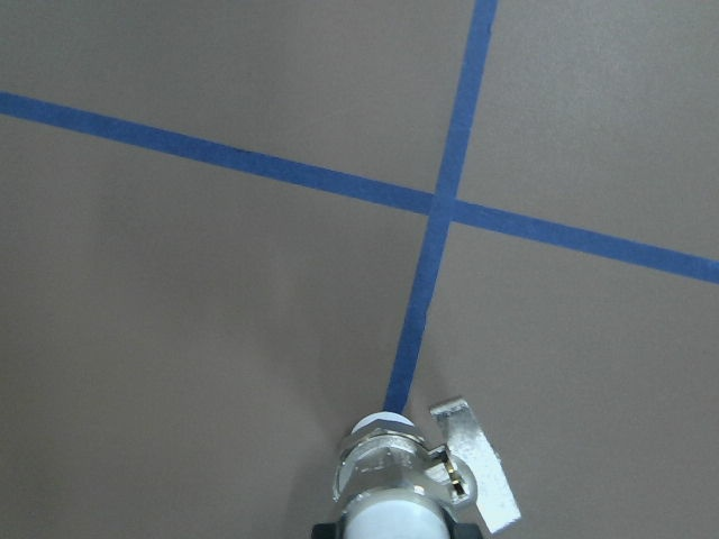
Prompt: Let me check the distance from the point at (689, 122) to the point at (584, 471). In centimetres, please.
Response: approximately 16.5 cm

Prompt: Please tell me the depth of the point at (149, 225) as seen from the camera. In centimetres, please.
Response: approximately 23.6 cm

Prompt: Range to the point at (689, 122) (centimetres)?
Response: approximately 23.6 cm

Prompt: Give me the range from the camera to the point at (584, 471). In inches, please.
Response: approximately 9.3 in

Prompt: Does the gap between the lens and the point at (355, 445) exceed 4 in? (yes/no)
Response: yes

